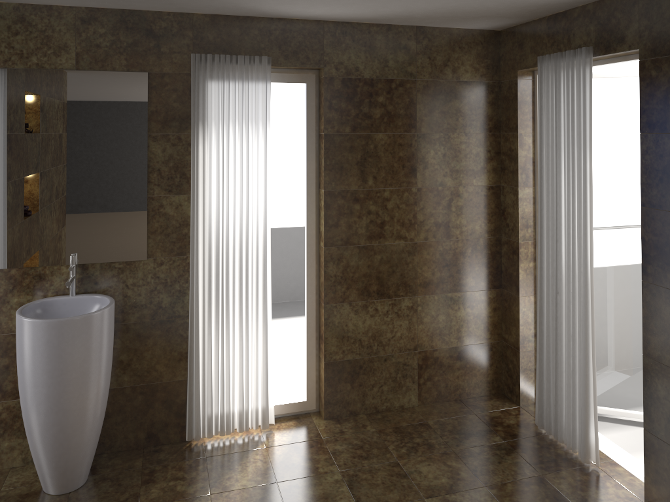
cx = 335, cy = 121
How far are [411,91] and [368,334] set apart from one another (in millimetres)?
1586

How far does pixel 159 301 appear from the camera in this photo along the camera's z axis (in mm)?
3254

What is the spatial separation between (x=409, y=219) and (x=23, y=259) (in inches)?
89.4

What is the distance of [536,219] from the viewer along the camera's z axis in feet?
12.3

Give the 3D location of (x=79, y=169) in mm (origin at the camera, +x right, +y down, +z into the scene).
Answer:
(-1418, 270, 3139)

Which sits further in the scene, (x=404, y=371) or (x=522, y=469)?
(x=404, y=371)

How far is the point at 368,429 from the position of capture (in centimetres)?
340

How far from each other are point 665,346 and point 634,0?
5.42 feet

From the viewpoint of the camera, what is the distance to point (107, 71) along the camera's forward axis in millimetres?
3189

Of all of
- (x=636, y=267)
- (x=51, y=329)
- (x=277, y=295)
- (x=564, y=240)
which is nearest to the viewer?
(x=51, y=329)

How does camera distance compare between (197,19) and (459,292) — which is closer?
(197,19)

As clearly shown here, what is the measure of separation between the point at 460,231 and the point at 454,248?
126 millimetres

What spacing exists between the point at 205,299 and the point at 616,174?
2.67 meters

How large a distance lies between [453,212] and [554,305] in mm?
838

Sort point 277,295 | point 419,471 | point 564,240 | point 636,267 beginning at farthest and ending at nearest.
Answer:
point 277,295 → point 636,267 → point 564,240 → point 419,471

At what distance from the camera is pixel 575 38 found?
10.5 feet

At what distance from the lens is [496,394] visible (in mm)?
3859

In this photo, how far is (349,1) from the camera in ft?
10.0

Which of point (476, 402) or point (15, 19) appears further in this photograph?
point (476, 402)

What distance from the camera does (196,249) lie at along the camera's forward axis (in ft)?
10.7

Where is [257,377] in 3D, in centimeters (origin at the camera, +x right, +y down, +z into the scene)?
(-46, 153, 336)

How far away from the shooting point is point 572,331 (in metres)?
3.15

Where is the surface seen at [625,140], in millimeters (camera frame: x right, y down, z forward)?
(1848, 122, 3594)
